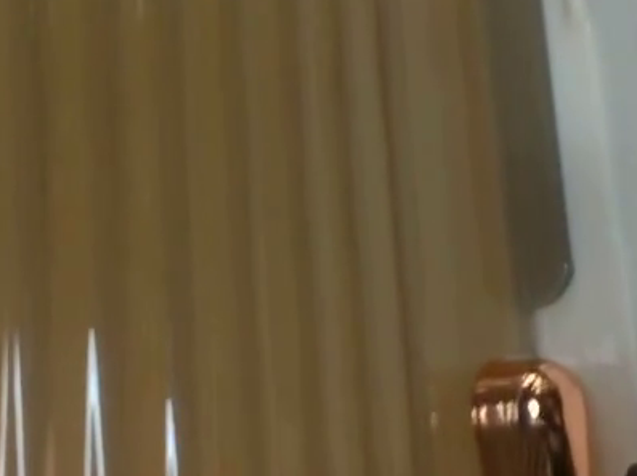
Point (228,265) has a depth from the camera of 0.156 m.
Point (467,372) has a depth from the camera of 0.154 m.
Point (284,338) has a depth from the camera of 0.153 m.
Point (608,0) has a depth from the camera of 0.180 m.
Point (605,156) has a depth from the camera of 0.166 m.
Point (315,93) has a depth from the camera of 0.165 m.
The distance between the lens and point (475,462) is 0.150 m.
